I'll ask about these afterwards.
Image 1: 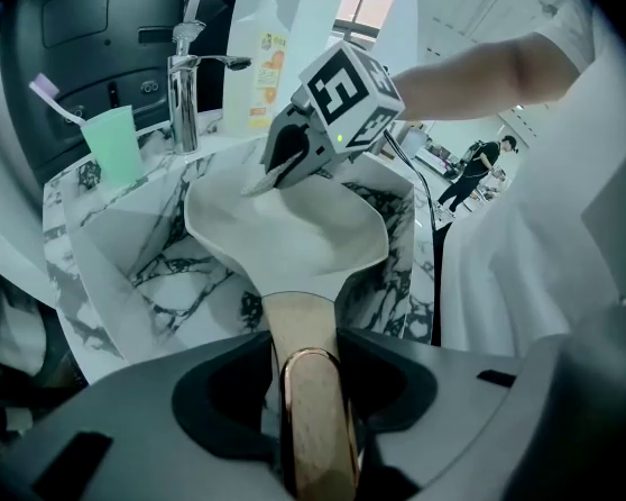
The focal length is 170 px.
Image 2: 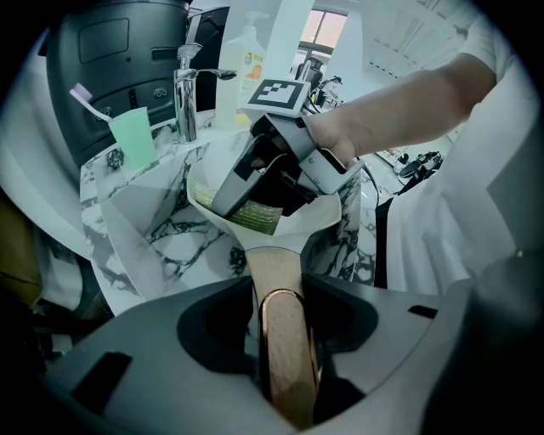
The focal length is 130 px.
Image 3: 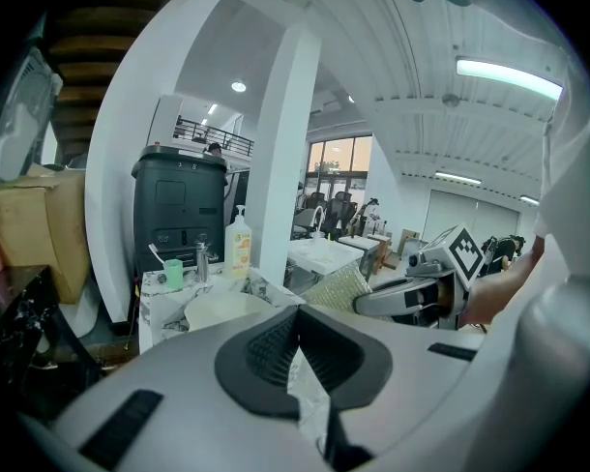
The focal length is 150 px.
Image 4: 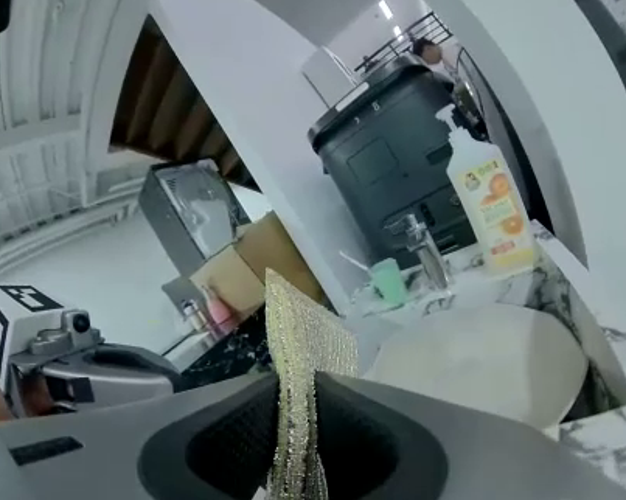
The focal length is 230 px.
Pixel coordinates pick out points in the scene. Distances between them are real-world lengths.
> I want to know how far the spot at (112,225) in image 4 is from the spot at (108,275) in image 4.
28.3 inches
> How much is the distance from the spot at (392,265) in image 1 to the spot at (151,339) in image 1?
13.2 inches
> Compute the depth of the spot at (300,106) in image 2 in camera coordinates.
4.1 inches
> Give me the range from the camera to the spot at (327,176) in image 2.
5.1 inches
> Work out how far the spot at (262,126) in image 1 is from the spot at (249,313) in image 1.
14.2 inches
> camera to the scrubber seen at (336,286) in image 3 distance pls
7.2 inches
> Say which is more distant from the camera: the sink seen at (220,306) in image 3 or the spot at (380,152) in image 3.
The spot at (380,152) in image 3
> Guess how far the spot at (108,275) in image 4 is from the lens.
96.7 inches
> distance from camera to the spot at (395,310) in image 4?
20.0 inches
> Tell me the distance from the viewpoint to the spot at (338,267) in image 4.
39.9 inches
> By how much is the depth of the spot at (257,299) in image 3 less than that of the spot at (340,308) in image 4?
18.3 inches
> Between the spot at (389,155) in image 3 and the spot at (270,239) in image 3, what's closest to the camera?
The spot at (270,239) in image 3
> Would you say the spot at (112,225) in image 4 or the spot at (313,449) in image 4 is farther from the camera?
The spot at (112,225) in image 4
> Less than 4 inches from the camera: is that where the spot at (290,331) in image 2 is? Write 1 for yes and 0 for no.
1
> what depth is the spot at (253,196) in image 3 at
32.4 inches
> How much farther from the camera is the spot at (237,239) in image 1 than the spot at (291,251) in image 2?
5.9 inches
